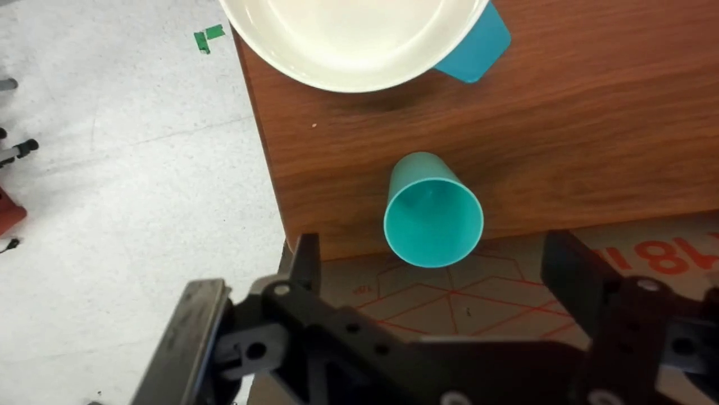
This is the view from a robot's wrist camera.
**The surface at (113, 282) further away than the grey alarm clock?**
No grey alarm clock visible

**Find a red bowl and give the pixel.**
Red bowl not found

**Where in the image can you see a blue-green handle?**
(477, 47)

